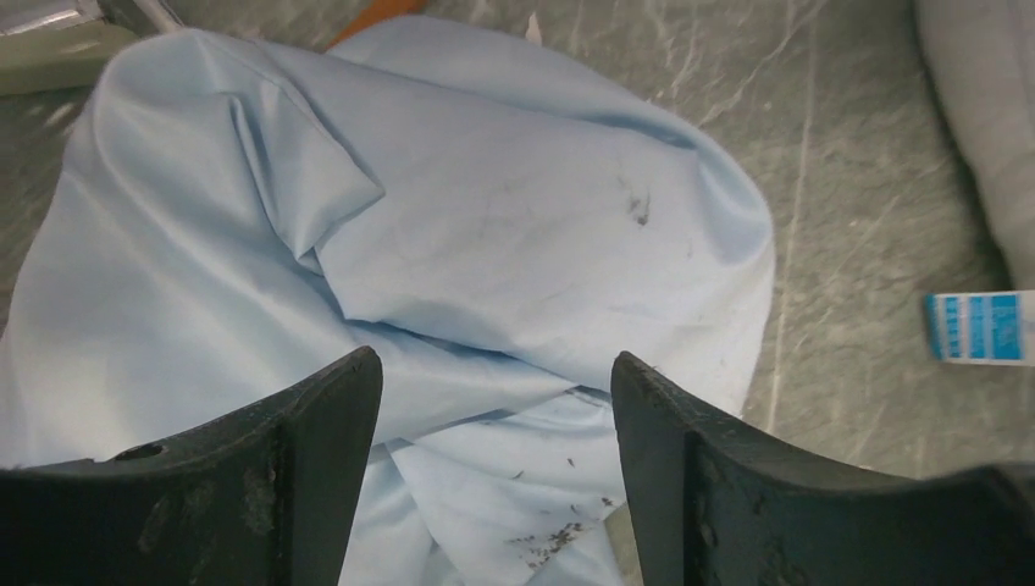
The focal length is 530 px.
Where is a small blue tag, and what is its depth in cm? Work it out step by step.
Pixel: (978, 326)
Edges: (979, 293), (979, 363)
Size in pixels = 363 − 293 = 70 px
Actual size ≈ 4.7 cm
Distance = focal length × actual size / size in pixels = 530 × 4.7 / 70 = 35.6 cm
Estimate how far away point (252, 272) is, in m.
0.244
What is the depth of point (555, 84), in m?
0.294
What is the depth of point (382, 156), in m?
0.272
